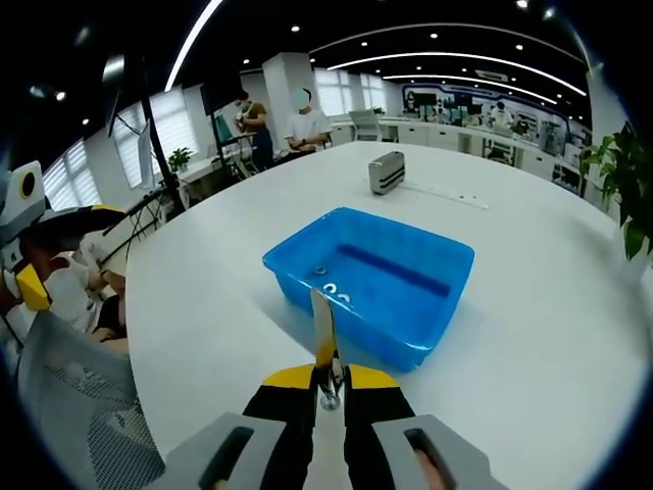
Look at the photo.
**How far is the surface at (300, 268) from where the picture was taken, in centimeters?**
23.7 cm.

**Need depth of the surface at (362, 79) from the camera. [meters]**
4.100 m.

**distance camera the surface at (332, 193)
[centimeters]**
44.4 cm.

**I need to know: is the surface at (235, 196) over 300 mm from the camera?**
Yes.

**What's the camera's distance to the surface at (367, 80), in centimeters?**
419.9 cm.

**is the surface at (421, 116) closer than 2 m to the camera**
No.

